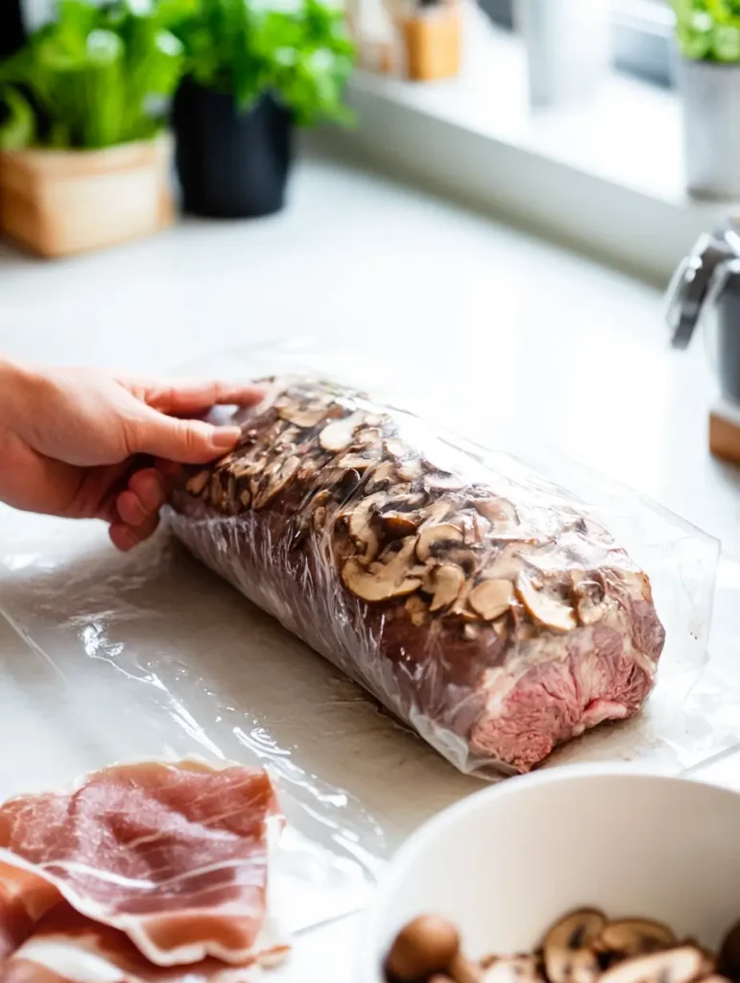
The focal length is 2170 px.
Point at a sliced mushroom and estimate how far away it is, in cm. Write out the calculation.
Pixel: (634, 938)
Edge pixels: (598, 941), (674, 935)
Apparent span = √((674 - 598)² + (941 - 935)²) = 76 px
Real span ≈ 3.4 cm
Depth = focal length · real span / apparent span = 2170 · 3.4 / 76 = 97.1 cm
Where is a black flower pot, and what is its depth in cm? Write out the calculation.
Pixel: (231, 154)
Edge pixels: (187, 79), (266, 214)
Apparent span = √((266 - 187)² + (214 - 79)²) = 156 px
Real span ≈ 13.1 cm
Depth = focal length · real span / apparent span = 2170 · 13.1 / 156 = 182.2 cm
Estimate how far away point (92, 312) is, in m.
1.662
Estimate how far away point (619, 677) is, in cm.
112.5
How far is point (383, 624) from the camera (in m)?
1.125
